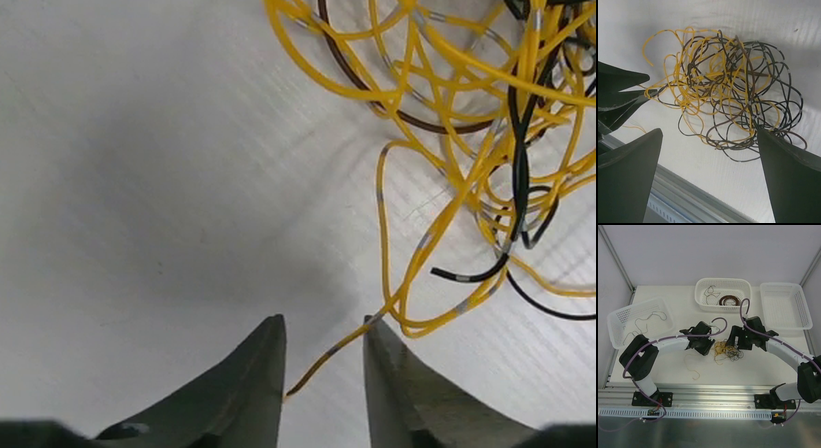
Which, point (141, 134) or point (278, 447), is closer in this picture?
point (141, 134)

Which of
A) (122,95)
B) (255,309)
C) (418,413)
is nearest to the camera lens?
(418,413)

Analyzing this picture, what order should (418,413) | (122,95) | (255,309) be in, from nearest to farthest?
(418,413) → (122,95) → (255,309)

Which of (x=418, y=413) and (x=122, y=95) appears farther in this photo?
(x=122, y=95)

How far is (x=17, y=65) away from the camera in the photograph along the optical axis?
5.09 inches

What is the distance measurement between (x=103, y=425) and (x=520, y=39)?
0.522 ft

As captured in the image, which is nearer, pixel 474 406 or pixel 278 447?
pixel 474 406

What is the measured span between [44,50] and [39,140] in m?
0.021

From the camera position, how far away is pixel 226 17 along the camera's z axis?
0.129m

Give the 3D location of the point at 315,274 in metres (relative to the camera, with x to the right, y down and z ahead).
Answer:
(0.004, 0.015, 0.151)

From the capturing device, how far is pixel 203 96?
134mm

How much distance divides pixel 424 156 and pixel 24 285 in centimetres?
11.2

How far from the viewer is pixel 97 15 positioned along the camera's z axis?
0.418 ft

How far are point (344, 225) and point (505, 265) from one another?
0.049 metres

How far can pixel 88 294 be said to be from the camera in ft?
0.486

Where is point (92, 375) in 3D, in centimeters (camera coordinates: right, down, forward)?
(-6.1, 4.5, 15.6)

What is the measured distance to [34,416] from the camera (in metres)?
0.159

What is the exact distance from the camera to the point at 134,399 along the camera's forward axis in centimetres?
15.9

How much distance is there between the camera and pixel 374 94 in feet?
0.449

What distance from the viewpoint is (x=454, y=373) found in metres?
0.165

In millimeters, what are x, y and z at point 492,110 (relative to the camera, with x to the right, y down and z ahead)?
(50, -29, 140)

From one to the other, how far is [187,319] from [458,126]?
3.58 inches

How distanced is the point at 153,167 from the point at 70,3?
0.040 metres
